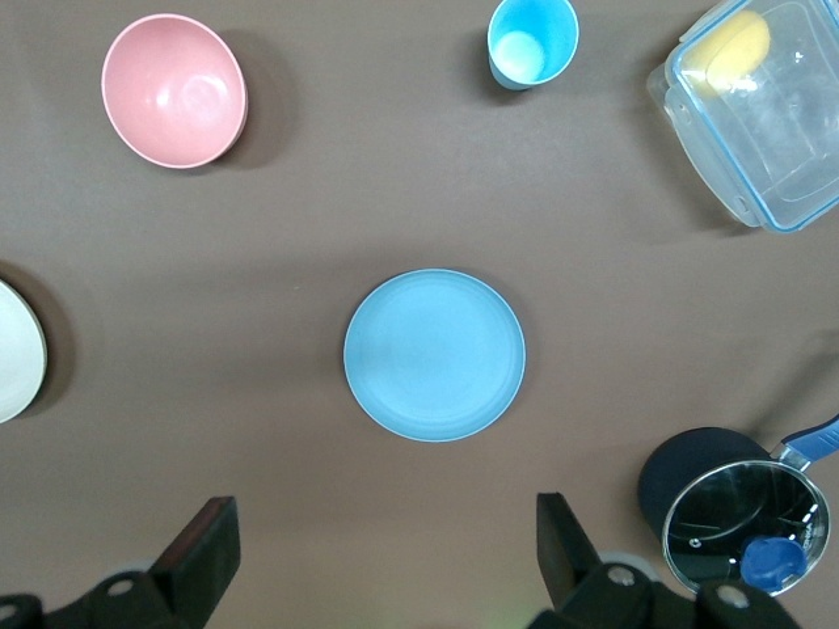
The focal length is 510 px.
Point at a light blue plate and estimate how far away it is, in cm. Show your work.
Pixel: (435, 340)
Edge pixels: (344, 355), (525, 355)
Size in the image = 525 − 344 = 181 px
Actual size ≈ 20.2 cm
Depth = focal length × actual size / size in the image = 510 × 20.2 / 181 = 56.9 cm
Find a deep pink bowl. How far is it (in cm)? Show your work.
Pixel: (173, 81)
Edge pixels: (111, 121), (234, 60)
Size in the image = √((234 − 111)² + (121 − 60)²) = 137 px
Actual size ≈ 13.3 cm
Depth = focal length × actual size / size in the image = 510 × 13.3 / 137 = 49.5 cm
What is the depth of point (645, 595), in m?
0.098
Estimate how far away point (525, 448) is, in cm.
60.7
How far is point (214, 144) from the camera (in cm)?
51.6
